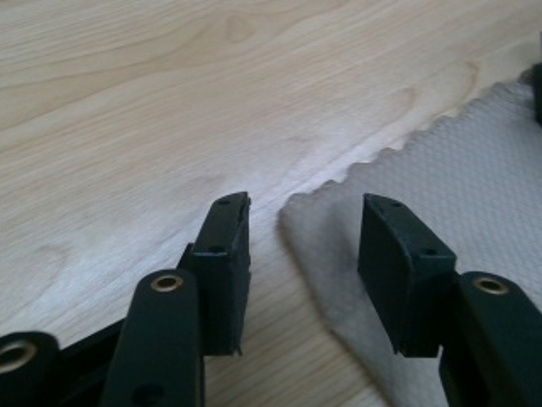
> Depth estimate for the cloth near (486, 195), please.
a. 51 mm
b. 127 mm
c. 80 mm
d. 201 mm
b
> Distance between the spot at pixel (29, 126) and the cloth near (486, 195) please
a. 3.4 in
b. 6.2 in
b
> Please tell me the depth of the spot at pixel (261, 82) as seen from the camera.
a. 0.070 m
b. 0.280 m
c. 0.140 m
c
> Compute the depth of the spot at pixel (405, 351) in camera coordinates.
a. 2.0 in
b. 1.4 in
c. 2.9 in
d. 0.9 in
c
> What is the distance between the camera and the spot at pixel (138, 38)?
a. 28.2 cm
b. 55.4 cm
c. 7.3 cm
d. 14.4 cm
d
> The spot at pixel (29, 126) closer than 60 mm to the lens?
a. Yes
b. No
b
